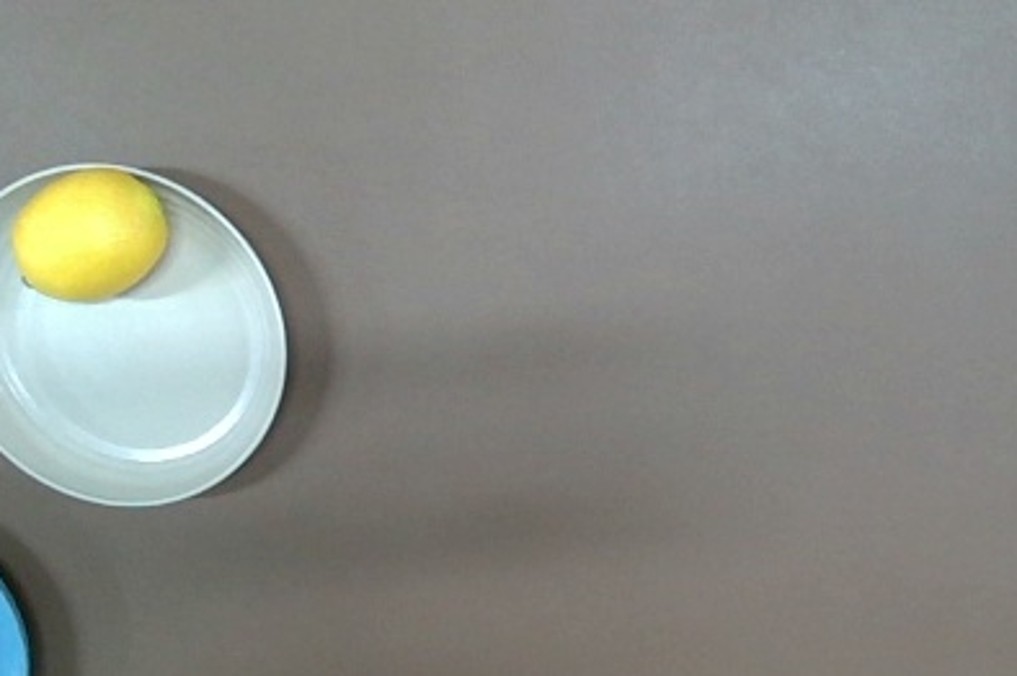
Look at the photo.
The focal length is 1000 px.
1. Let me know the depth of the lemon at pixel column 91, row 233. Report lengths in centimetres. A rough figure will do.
52 centimetres
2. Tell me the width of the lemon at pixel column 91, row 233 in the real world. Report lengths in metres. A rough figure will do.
0.08 metres
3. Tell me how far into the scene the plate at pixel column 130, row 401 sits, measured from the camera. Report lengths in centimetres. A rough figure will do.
59 centimetres
